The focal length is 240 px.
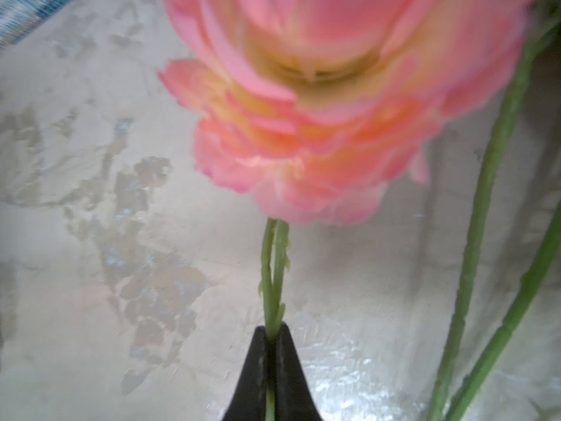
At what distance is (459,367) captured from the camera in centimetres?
11.5

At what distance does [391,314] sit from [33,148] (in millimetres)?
348

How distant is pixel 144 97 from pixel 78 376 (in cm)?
22.9

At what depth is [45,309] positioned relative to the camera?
0.215m

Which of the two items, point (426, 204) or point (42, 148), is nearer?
point (426, 204)

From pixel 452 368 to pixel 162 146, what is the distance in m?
0.218

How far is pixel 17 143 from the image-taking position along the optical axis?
0.796 ft

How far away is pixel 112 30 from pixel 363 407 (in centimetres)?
32.5

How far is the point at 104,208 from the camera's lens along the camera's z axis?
19.6 centimetres

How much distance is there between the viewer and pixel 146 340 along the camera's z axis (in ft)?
0.577

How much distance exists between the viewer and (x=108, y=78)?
20.2 centimetres

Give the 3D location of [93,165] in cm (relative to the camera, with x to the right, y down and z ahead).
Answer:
(-16.6, -3.8, 20.3)

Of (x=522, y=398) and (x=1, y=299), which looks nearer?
(x=522, y=398)

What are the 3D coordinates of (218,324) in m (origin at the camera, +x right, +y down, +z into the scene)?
(-0.042, 0.071, 0.157)

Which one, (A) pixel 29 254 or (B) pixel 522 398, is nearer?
(B) pixel 522 398

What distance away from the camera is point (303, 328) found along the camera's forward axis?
5.48 inches

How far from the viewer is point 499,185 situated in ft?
0.368

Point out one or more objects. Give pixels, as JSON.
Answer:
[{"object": "pink-peach flower", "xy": [332, 109]}]
